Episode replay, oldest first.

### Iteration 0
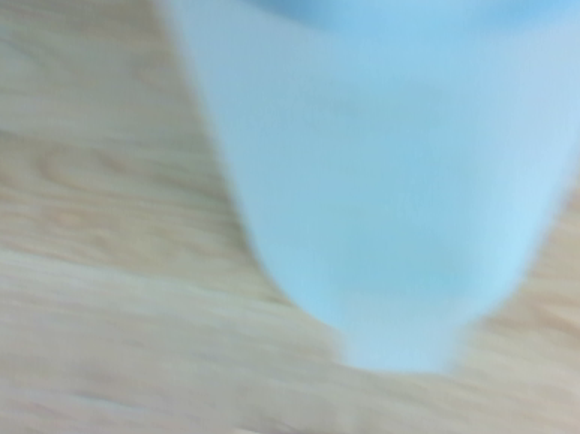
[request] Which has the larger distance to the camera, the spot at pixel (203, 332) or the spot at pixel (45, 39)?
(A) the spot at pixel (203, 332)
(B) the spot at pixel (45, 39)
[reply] B
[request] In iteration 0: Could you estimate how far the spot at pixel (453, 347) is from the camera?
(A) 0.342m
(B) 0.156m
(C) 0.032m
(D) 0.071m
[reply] A
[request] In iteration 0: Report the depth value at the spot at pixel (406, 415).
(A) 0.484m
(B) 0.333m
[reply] B

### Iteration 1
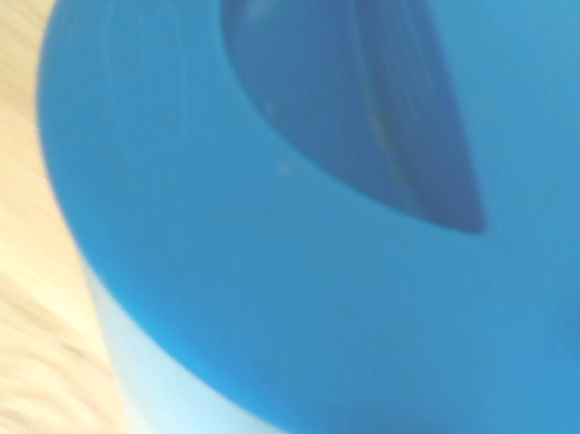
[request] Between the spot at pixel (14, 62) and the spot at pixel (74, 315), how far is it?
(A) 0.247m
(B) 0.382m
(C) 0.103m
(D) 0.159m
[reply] C
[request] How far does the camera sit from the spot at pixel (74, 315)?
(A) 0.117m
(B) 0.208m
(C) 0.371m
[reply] C
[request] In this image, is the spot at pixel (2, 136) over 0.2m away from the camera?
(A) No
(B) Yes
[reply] B
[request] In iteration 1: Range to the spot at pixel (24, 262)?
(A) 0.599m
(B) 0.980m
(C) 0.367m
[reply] C

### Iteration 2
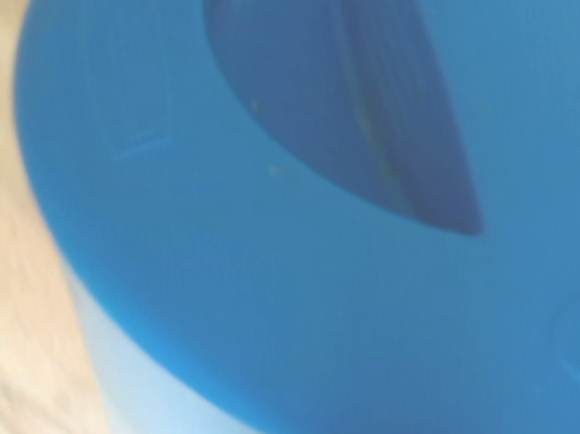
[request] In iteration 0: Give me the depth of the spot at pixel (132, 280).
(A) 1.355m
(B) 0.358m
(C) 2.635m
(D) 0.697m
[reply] B
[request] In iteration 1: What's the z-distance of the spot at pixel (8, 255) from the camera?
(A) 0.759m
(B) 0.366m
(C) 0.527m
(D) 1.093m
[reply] B
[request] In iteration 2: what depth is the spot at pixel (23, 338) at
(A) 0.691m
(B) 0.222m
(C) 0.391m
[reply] C
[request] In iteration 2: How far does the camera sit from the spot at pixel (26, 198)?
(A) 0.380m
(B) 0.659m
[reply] A
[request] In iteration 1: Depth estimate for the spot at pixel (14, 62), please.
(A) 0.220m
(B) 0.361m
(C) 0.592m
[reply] B
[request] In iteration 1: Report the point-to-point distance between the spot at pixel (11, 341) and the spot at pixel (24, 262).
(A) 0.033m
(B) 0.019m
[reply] A
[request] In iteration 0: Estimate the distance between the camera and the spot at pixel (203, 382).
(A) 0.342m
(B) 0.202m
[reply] A
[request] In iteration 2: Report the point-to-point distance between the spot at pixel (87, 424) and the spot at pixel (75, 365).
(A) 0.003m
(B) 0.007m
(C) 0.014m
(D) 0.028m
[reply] D
